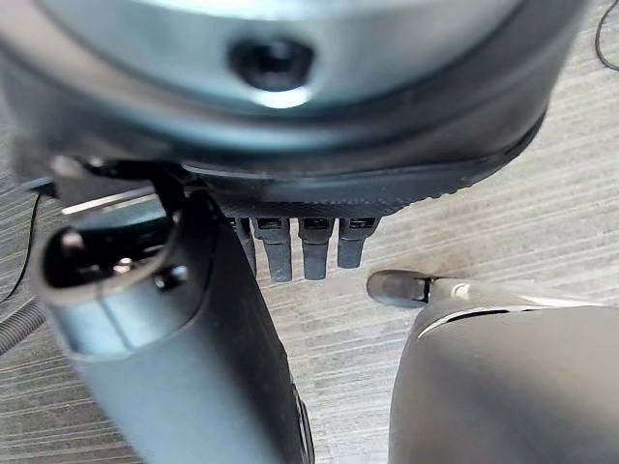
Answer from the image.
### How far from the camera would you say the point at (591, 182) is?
52.0 centimeters

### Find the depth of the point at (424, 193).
7.5 centimeters

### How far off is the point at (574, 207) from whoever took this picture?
52.6 centimeters

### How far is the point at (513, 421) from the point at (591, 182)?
57.4 centimeters

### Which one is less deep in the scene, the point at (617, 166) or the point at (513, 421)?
the point at (513, 421)

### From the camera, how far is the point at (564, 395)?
15.3 centimeters

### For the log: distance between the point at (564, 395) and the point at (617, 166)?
58.4 centimeters

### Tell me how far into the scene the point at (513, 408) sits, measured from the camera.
16.3 centimeters

